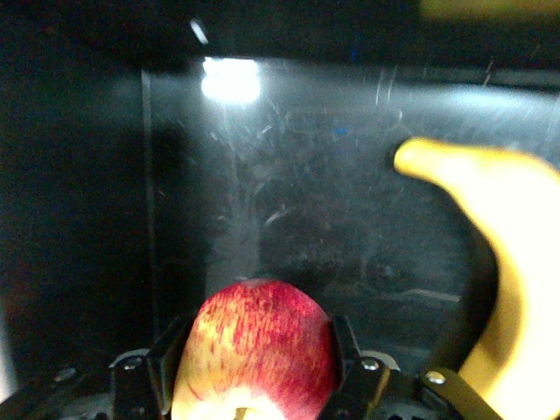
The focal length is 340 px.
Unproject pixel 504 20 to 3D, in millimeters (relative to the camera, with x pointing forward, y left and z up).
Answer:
(110, -73, 63)

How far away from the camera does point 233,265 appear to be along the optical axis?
8.36 inches

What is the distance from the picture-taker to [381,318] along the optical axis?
201 millimetres

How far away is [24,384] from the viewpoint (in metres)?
0.148

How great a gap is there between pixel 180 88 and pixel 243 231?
88mm

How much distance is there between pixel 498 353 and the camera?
0.165 metres

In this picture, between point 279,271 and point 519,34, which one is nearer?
point 519,34

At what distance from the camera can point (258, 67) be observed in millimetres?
176

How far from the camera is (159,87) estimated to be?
19.0cm

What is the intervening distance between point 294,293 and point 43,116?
0.128m

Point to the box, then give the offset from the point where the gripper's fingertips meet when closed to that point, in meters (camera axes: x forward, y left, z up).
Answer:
(315, 201), offset (0.027, -0.029, 0.069)

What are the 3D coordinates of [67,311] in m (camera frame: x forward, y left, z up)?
(0.165, 0.105, -0.048)

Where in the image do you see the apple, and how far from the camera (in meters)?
(260,349), 0.118 meters

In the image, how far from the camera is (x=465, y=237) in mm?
179

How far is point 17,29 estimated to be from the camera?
0.122 metres

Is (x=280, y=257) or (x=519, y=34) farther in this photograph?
(x=280, y=257)

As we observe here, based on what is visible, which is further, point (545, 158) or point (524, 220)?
point (545, 158)

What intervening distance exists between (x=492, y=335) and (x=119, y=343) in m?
0.212

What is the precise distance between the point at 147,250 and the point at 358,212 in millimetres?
135
